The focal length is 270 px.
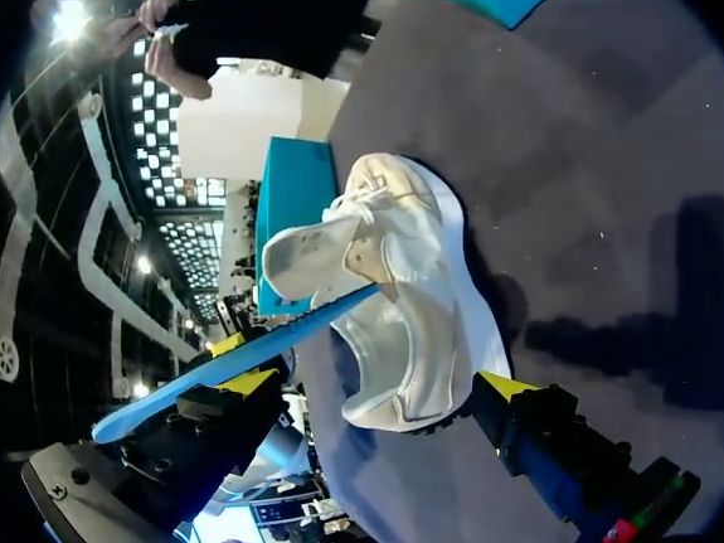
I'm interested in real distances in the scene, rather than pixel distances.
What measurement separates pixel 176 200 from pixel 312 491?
7547 mm

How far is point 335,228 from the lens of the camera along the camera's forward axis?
7.71 inches

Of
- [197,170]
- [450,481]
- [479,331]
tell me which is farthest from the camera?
[197,170]

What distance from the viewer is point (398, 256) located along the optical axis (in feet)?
0.607

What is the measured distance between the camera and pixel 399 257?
0.184 m

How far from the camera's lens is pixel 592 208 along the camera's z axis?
0.115 m

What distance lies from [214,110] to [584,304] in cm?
588.2

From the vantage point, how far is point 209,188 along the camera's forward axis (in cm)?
591.9

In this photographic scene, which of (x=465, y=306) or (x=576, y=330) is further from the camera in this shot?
(x=465, y=306)

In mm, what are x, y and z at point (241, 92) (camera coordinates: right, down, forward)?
(-2586, -3740, 4203)

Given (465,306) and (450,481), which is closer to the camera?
(465,306)

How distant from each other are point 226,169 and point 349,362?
6.207 m

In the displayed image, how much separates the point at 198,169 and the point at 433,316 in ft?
21.375

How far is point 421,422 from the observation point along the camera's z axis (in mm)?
154

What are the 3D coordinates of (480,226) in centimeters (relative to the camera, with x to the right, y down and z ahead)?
(9.9, -3.9, 20.5)

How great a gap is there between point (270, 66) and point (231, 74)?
42.32 inches

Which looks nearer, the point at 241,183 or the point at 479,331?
the point at 479,331

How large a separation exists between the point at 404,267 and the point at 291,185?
0.375 meters

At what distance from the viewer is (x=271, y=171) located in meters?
0.472

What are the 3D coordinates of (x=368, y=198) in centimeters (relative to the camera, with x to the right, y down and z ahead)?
(0.5, -6.2, 22.0)

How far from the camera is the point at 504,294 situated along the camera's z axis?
18.4 cm

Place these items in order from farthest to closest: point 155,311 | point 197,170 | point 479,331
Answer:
point 155,311
point 197,170
point 479,331

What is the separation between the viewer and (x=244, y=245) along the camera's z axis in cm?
657.2
